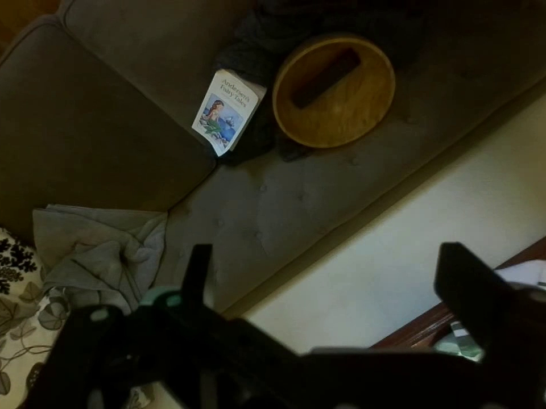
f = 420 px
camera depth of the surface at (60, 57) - 936 mm
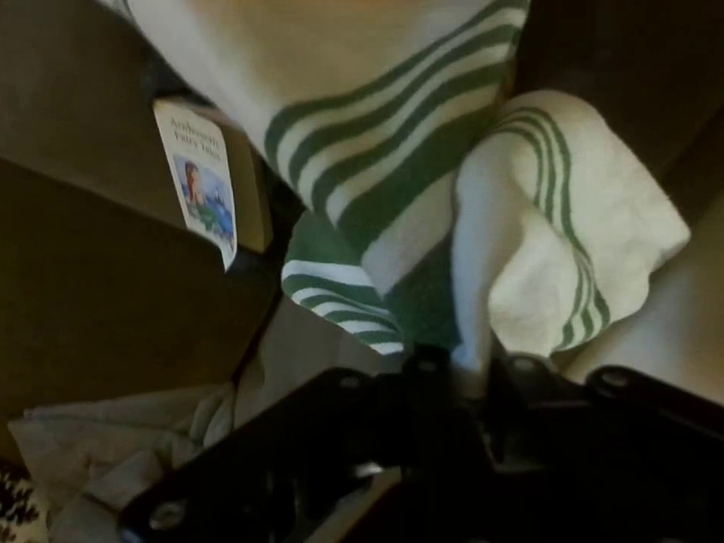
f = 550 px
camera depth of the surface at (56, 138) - 713 mm
